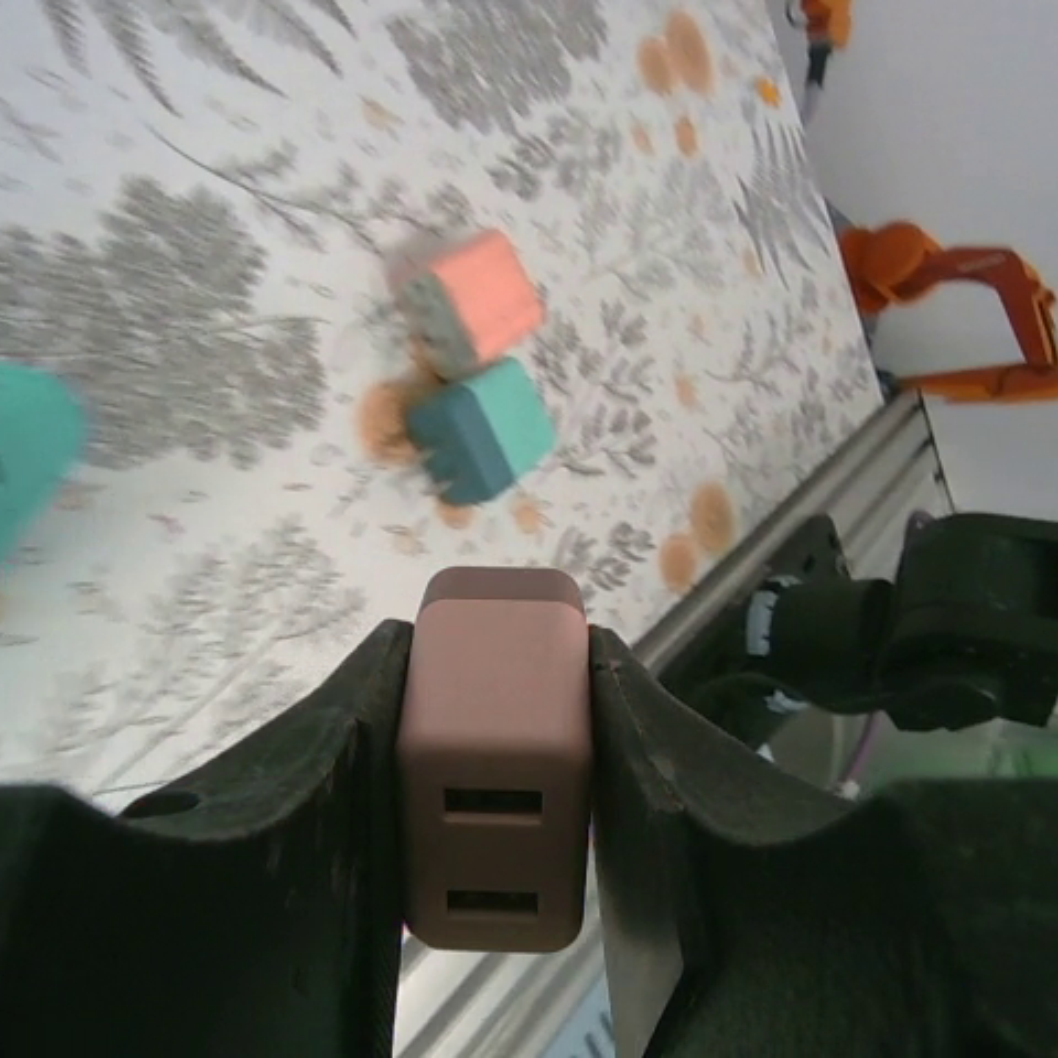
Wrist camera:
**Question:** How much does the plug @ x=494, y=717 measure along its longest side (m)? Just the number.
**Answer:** 0.055

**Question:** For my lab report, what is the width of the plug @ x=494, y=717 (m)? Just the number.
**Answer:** 0.025

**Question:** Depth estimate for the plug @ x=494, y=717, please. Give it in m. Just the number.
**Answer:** 0.112

